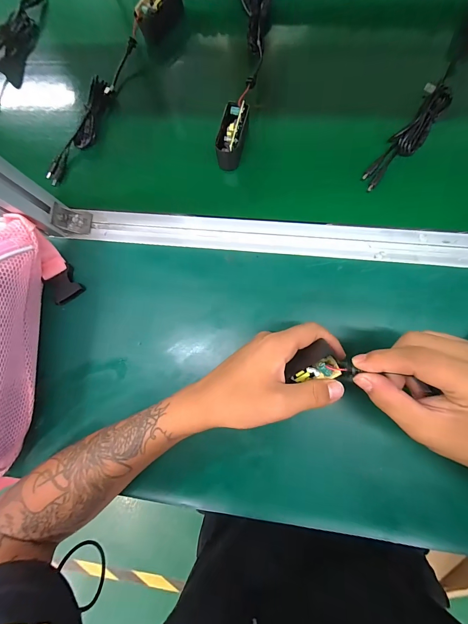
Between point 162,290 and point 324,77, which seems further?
point 324,77

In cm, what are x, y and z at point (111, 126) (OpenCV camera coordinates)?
(-18.5, -28.2, 43.0)

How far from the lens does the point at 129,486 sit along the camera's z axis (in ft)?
0.995

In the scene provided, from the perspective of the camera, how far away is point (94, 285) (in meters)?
0.367

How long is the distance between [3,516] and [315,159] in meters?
0.784

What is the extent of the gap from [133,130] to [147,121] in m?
0.033

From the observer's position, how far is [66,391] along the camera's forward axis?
351 millimetres

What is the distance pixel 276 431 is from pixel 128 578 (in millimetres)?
1174

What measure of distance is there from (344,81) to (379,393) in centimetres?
63.0

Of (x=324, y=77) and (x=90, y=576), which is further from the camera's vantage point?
(x=90, y=576)

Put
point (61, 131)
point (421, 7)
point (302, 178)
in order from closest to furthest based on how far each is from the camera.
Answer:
point (61, 131) → point (421, 7) → point (302, 178)

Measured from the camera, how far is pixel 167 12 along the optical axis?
1.328 feet

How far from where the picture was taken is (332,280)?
13.22 inches

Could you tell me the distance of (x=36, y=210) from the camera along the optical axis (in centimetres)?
32.4

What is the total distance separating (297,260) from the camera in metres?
0.341

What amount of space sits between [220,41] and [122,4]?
0.622 ft

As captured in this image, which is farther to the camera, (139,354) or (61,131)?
(61,131)

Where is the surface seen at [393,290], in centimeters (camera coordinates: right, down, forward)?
(18.1, -2.4, 32.2)

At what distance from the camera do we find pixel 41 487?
0.261 m

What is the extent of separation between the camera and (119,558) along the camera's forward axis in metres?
1.024

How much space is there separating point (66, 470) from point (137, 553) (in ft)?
3.654

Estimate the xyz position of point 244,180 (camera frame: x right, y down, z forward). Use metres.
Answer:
(0.026, -0.314, 0.676)

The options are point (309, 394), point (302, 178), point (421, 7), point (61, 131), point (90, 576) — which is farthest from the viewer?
point (90, 576)
